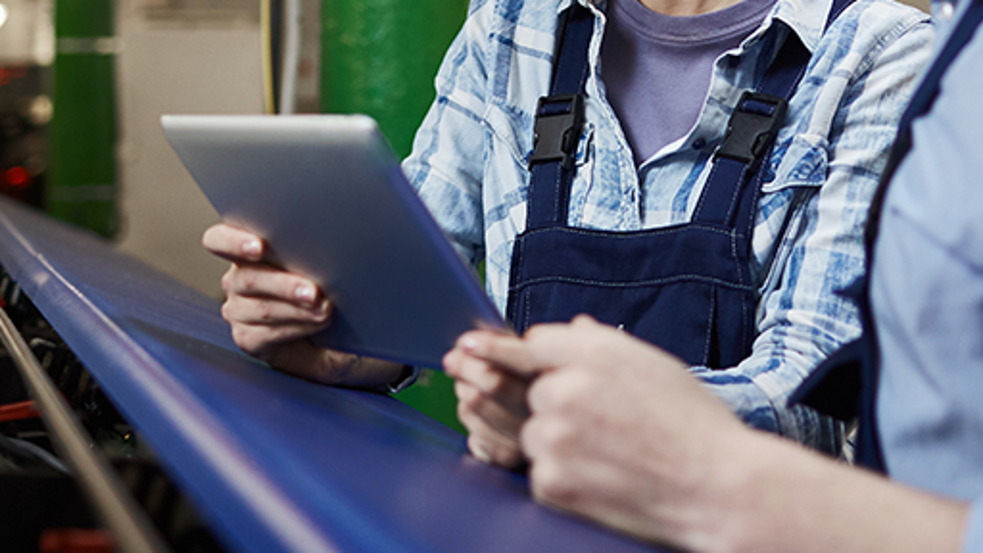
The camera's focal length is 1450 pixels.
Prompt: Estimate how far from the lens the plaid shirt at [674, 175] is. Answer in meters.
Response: 1.301 meters

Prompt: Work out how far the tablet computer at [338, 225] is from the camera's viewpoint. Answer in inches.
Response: 36.6 inches

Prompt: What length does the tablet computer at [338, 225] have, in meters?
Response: 0.236 meters

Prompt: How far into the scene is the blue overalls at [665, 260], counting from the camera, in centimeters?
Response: 124.5 centimeters

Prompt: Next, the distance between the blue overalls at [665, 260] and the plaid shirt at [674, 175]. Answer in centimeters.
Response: 9.4 centimeters

